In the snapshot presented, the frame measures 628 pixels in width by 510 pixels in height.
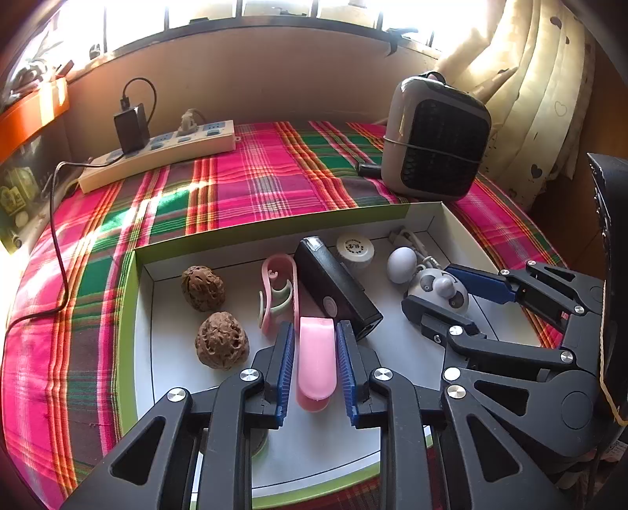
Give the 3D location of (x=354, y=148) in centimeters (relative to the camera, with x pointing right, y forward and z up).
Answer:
(5.9, 32.4, 17.6)

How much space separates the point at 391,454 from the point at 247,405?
0.047 m

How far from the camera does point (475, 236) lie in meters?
0.219

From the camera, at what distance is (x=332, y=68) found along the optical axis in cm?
35.1

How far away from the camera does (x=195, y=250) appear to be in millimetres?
142

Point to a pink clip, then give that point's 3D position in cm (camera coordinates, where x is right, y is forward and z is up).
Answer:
(277, 290), at (-2.2, 14.0, -1.4)

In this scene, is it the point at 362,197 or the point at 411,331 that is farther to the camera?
the point at 362,197

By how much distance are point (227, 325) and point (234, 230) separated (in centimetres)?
6.1

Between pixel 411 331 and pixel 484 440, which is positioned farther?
pixel 411 331

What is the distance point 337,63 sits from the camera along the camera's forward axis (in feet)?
1.128

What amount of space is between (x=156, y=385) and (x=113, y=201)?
23.9 cm

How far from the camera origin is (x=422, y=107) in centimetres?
16.7

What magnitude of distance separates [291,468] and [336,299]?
0.095 m

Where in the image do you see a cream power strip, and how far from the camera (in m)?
(157, 153), 0.245 m

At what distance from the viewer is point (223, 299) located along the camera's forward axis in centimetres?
13.4

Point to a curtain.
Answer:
[542,98]

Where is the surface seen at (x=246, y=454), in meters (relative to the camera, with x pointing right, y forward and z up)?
(-0.018, 0.049, -0.050)

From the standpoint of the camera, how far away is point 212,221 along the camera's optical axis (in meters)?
0.193

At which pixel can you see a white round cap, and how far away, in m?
(355,249), 0.159 m

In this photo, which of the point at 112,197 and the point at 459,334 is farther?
the point at 112,197

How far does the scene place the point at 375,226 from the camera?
0.595 ft
